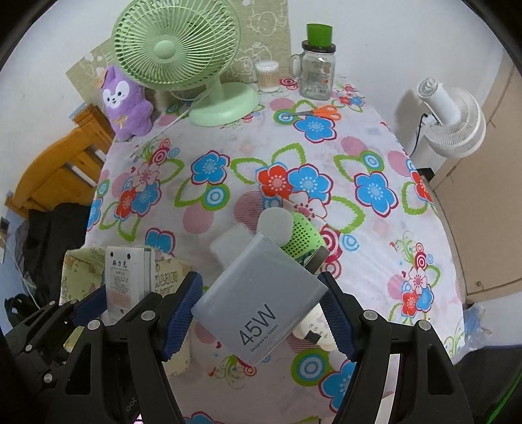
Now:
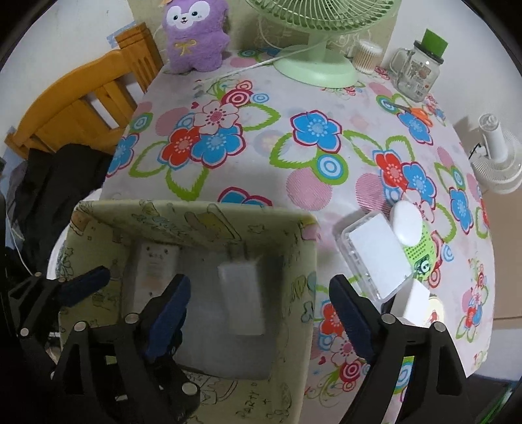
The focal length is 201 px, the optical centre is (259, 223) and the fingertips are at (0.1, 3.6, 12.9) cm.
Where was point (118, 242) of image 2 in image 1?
[92, 272]
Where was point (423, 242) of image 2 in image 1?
[306, 238]
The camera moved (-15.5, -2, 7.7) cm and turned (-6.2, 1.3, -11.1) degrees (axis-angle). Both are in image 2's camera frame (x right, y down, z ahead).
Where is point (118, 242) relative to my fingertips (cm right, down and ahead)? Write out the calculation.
Match in image 1: (92, 272)
Lens distortion: too large to triangulate
Estimated depth ≈ 17.2 cm
Right of the camera ≈ -14.7 cm
Down from the camera ≈ 2.0 cm
Offset = (right, down, depth) - fingertips = (-14.7, 2.0, 17.2) - (0.1, 3.6, 12.9) = (-14.8, -1.6, 4.3) cm
Is that point where the fingertips would close? no
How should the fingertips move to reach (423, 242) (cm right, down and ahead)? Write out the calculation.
Match in image 1: (306, 238)
Lens distortion: too large to triangulate
Estimated depth ≈ 19.2 cm
Right of the camera ≈ 20.9 cm
Down from the camera ≈ 2.4 cm
Offset = (right, down, depth) - fingertips = (20.9, 2.4, 19.2) - (0.1, 3.6, 12.9) = (20.8, -1.2, 6.3) cm
Is that point where the fingertips would close? no
